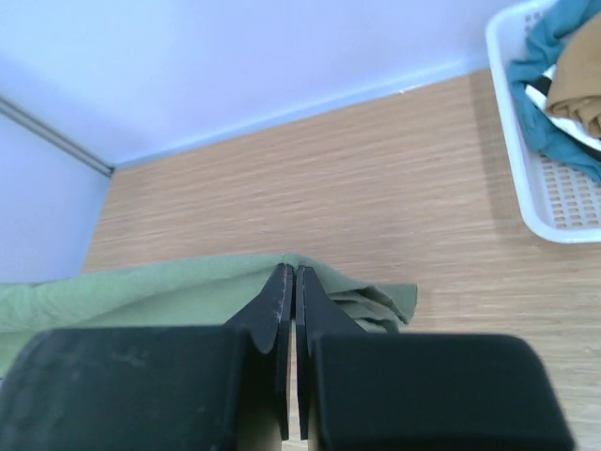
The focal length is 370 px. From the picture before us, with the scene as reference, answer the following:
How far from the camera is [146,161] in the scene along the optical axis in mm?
928

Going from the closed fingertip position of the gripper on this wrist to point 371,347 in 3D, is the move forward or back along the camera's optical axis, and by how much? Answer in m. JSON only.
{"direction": "back", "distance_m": 0.116}

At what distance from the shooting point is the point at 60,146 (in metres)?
0.910

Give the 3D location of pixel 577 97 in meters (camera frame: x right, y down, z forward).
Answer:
(0.326, -0.151, 0.431)

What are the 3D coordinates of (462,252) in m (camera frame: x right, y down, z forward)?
(0.217, 0.037, 0.494)

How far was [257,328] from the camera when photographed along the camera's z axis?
0.262ft

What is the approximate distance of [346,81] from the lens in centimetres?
67.8

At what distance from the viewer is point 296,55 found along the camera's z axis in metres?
0.636

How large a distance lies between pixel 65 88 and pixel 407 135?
0.697 m

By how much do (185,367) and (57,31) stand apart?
0.806 m

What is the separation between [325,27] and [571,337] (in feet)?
1.779

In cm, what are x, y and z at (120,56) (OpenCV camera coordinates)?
(-33.2, -30.8, 66.8)

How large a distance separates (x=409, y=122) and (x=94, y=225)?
0.818 metres

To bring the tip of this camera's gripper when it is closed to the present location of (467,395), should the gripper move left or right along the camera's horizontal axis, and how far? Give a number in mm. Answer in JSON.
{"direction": "right", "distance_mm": 17}

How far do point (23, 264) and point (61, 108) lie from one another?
14.15 inches

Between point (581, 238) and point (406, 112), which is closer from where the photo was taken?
point (581, 238)

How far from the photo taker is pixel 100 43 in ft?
2.117

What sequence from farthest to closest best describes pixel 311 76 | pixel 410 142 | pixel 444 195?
1. pixel 311 76
2. pixel 410 142
3. pixel 444 195

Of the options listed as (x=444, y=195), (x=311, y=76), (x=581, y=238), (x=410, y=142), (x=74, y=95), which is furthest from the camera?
(x=74, y=95)

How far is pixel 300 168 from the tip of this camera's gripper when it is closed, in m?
0.549

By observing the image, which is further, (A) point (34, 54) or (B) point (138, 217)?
(B) point (138, 217)

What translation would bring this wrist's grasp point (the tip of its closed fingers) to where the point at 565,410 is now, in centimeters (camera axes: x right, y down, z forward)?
(28.0, 17.6, 23.3)

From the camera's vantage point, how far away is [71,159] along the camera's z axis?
94.5 cm

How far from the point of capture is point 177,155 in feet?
2.885

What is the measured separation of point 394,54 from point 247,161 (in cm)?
34.2

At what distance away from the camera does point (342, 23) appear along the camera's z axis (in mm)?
574

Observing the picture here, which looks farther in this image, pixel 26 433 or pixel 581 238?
pixel 581 238
